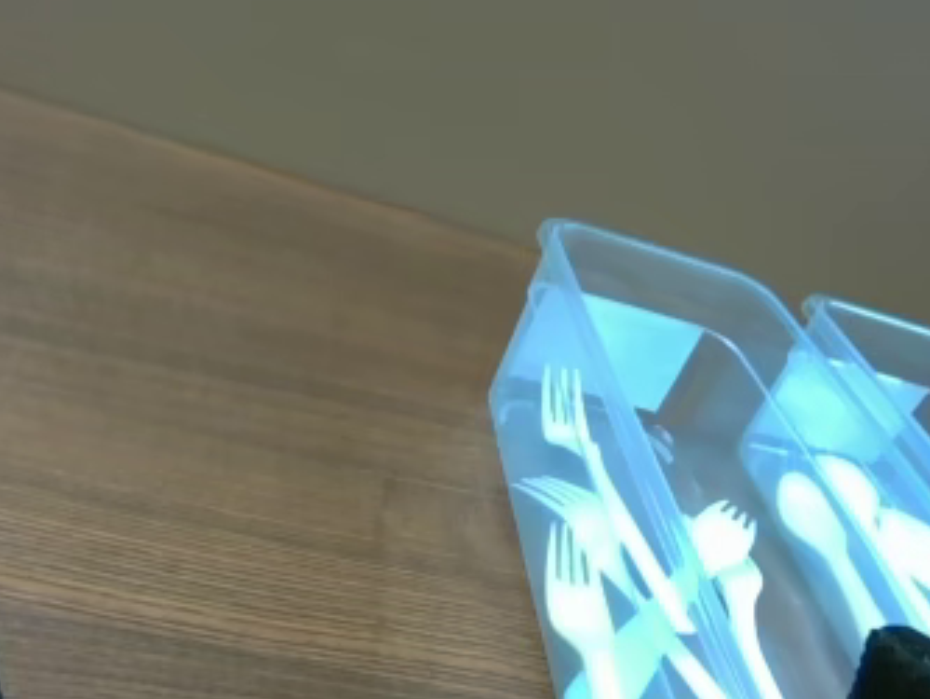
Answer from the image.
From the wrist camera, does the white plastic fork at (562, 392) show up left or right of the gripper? right
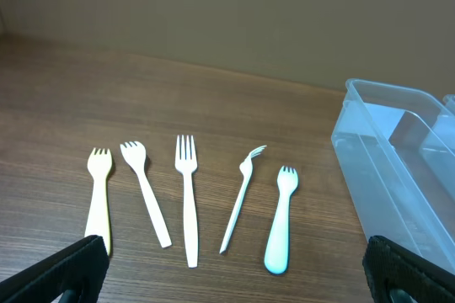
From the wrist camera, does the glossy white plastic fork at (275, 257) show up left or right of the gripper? right
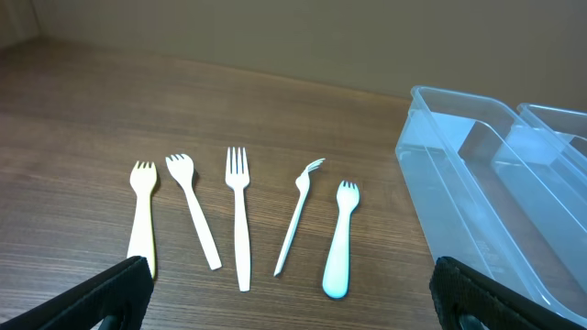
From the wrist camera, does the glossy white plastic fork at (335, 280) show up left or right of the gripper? right
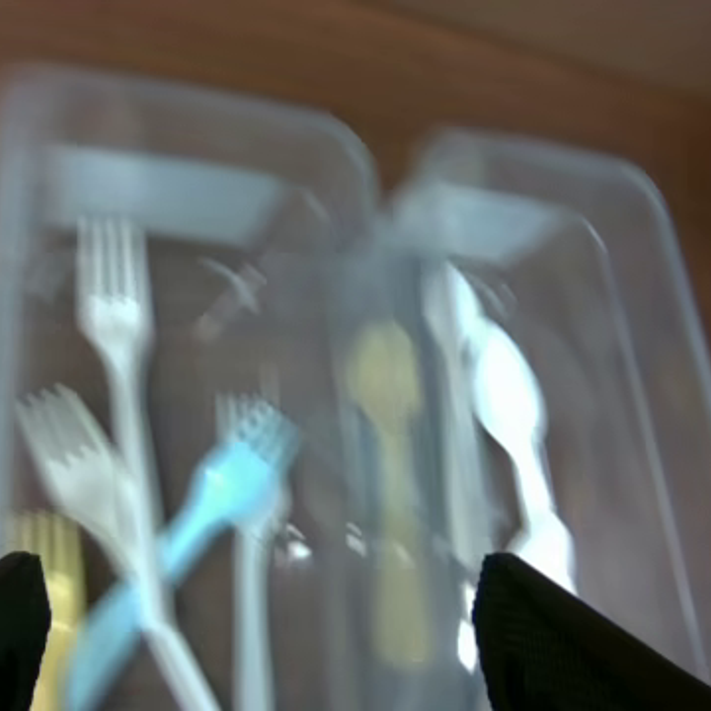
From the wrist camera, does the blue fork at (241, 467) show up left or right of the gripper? left
